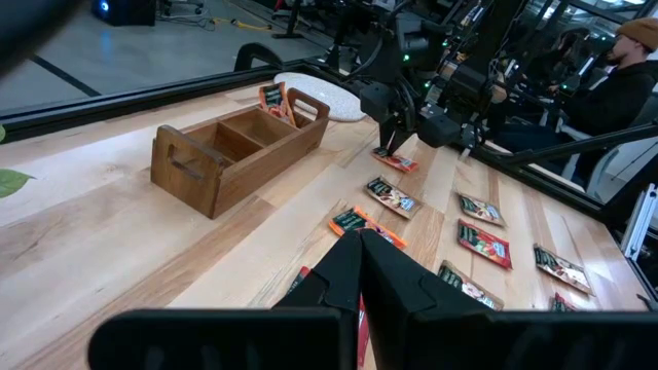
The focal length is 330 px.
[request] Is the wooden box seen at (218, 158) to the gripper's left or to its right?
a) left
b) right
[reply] a) left
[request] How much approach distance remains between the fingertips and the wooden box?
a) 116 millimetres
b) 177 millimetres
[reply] b) 177 millimetres
